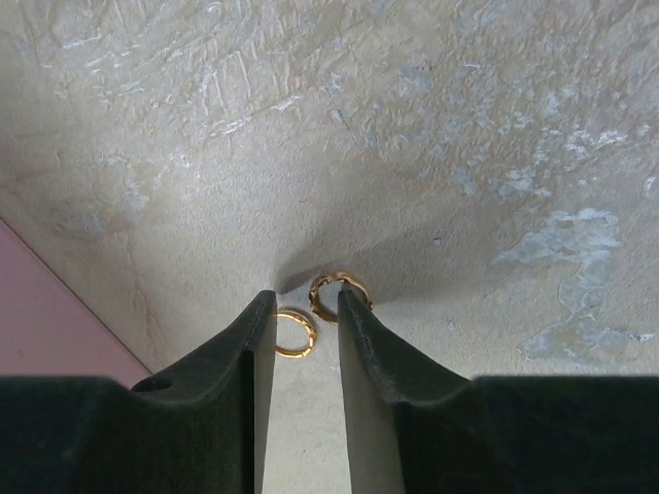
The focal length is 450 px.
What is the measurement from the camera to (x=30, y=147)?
14.4 centimetres

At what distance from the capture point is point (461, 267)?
13.9 cm

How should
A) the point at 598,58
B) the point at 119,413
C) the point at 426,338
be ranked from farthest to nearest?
the point at 426,338 → the point at 598,58 → the point at 119,413

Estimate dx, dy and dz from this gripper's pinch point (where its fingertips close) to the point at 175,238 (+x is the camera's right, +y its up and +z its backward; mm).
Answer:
(-45, 21, -2)

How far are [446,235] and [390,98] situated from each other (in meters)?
0.043

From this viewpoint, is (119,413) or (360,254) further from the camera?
(360,254)

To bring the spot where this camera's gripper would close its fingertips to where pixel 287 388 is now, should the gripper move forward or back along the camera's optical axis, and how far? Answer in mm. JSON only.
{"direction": "forward", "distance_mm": 27}

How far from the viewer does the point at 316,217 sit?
0.139 meters

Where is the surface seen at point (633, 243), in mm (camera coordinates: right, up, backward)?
(85, 1, -128)

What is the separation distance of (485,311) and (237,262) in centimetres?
8.3

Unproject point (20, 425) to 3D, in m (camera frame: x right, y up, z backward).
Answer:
(-0.022, -0.013, -0.031)

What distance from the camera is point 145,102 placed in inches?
5.13

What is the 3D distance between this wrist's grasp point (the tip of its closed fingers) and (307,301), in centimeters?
0.6

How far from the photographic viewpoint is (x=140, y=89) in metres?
0.129

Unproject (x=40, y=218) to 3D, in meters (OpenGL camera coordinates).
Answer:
(-0.105, 0.010, -0.157)

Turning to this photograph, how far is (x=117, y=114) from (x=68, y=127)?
19mm

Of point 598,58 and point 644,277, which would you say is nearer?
point 598,58

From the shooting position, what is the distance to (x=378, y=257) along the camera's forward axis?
0.143 m

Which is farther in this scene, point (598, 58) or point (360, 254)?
point (360, 254)

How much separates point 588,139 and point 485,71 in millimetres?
32

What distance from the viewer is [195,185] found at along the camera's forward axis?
0.141m

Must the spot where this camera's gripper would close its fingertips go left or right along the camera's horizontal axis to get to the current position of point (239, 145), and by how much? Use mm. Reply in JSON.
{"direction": "left", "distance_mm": 19}

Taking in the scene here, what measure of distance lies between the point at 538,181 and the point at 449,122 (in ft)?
0.096

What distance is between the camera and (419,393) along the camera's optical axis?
0.070 meters

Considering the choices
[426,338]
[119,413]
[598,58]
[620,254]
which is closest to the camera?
[119,413]

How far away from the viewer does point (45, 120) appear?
138mm

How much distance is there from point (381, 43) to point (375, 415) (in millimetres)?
90
